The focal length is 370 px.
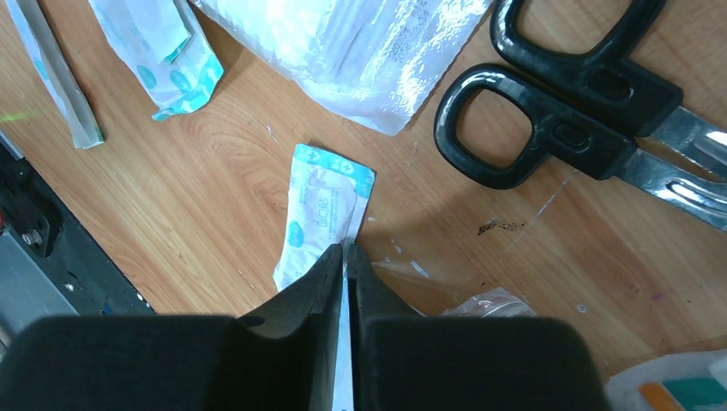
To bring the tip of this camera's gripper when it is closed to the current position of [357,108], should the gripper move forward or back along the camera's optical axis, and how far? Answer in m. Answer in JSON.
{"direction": "back", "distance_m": 0.032}

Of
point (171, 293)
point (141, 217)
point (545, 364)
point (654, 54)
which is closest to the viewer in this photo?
point (545, 364)

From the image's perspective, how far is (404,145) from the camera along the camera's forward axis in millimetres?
123

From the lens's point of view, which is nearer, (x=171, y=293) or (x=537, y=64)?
(x=537, y=64)

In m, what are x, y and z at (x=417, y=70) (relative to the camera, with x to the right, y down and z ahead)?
(0.017, -0.039, 0.108)

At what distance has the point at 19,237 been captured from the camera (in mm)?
332

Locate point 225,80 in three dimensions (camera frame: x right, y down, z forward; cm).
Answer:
(-5.4, -5.0, 14.8)

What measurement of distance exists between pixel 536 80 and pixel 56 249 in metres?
0.370

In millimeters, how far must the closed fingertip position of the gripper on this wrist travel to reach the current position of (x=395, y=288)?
25

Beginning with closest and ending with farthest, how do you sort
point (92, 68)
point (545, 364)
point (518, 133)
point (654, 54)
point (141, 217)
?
point (545, 364)
point (654, 54)
point (518, 133)
point (92, 68)
point (141, 217)

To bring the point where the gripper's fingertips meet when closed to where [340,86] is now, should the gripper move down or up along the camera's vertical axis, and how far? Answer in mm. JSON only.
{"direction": "up", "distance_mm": 56}

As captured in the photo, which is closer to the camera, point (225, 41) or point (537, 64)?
point (537, 64)

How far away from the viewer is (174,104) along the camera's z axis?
16.1 cm

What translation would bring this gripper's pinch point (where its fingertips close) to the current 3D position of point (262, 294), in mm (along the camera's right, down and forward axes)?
(-46, 29, 47)

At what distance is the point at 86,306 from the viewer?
32.2cm

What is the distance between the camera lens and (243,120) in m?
0.152

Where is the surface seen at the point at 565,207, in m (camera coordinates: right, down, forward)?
(0.060, 0.001, 0.106)

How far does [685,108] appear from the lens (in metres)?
0.082

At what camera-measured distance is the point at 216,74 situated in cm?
13.9

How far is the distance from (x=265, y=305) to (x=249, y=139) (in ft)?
0.299

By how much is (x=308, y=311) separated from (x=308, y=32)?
74mm

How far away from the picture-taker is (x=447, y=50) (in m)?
0.102

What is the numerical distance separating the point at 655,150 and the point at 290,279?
0.141 m

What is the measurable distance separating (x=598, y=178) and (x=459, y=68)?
4.7 cm

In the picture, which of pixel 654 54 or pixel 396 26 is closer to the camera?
pixel 654 54

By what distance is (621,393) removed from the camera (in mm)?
120

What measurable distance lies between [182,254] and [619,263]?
21.4 cm
